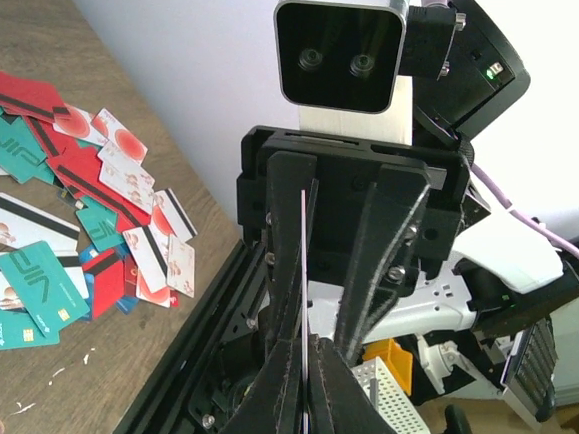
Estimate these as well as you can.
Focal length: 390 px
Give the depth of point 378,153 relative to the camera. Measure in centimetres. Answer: 16.1 centimetres.
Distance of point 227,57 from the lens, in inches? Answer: 27.1 inches.
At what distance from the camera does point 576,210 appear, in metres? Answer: 0.682 metres.
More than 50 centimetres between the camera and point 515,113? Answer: Yes.
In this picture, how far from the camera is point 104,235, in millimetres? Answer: 476 millimetres.
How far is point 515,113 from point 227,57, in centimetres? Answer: 49.9 centimetres.
